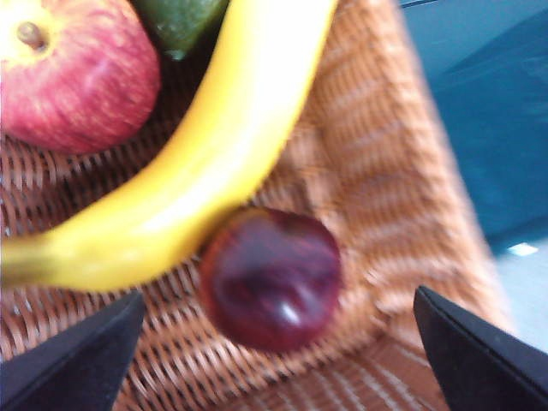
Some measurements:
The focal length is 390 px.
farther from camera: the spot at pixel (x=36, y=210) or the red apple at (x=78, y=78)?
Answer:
the spot at pixel (x=36, y=210)
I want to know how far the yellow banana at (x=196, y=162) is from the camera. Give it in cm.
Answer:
15.5 cm
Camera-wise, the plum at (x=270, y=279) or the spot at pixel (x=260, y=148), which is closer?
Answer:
the plum at (x=270, y=279)
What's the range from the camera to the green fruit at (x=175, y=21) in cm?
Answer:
16.1 cm
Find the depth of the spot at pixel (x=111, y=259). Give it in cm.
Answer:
14.8 cm
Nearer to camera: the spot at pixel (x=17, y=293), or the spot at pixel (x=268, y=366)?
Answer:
the spot at pixel (x=17, y=293)
